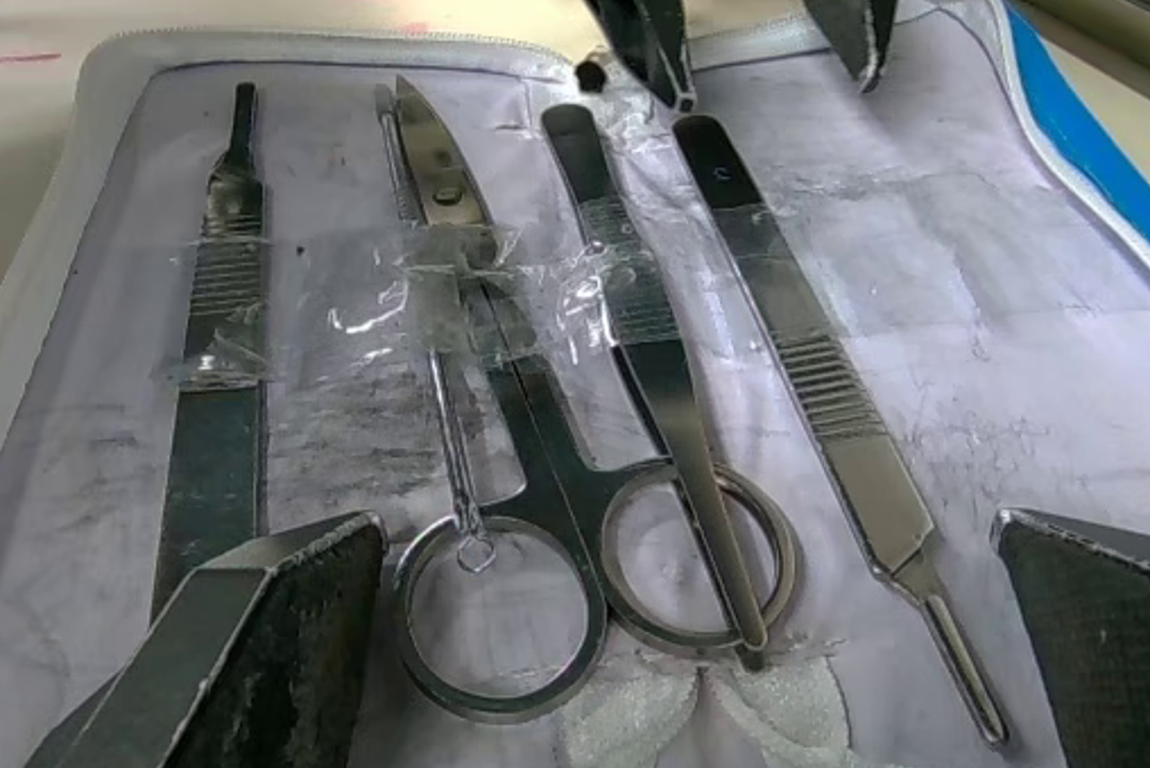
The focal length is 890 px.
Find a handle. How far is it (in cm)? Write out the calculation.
Pixel: (938, 615)
Endpoints: (929, 594), (1001, 746)
Apparent size = √((1001 − 929)² + (746 − 594)²) = 168 px
Real size ≈ 1.8 cm
Distance = focal length × real size ÷ apparent size = 890 × 1.8 ÷ 168 = 9.5 cm
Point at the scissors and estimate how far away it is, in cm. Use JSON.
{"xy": [567, 504], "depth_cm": 10.7}
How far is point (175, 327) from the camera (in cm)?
12.3
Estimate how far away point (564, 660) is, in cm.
9.6
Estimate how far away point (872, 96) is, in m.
0.172
